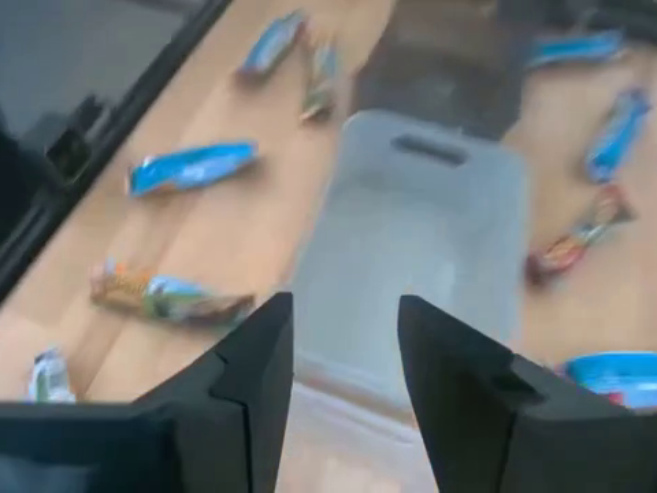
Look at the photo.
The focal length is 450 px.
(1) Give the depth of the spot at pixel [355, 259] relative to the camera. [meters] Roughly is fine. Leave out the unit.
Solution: 0.37
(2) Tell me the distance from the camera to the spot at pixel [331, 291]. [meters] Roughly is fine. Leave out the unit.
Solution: 0.35
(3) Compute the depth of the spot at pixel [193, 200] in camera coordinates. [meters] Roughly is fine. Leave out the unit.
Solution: 0.38
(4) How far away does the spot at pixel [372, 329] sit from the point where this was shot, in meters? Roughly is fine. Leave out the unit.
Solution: 0.34
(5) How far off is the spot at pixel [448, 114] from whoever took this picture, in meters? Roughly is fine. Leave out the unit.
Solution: 0.36
